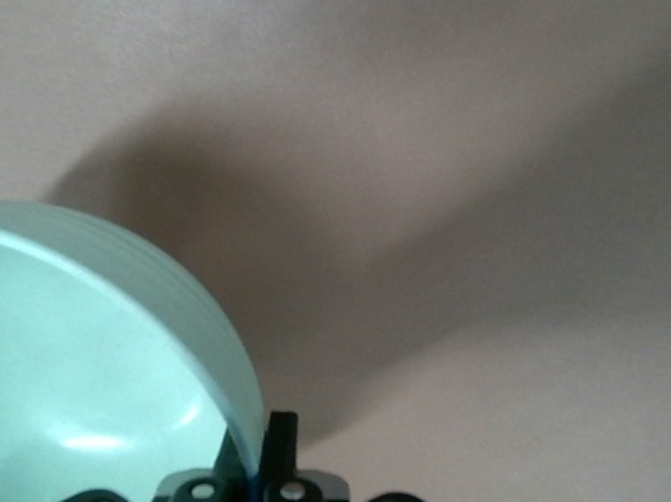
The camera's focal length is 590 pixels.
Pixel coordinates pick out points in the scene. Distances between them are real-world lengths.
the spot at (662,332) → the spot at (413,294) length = 78 mm
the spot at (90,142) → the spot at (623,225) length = 165 mm
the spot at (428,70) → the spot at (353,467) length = 151 mm
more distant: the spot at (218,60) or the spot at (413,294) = the spot at (413,294)
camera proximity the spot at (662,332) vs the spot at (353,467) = the spot at (662,332)
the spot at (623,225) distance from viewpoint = 177 mm
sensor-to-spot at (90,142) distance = 183 mm
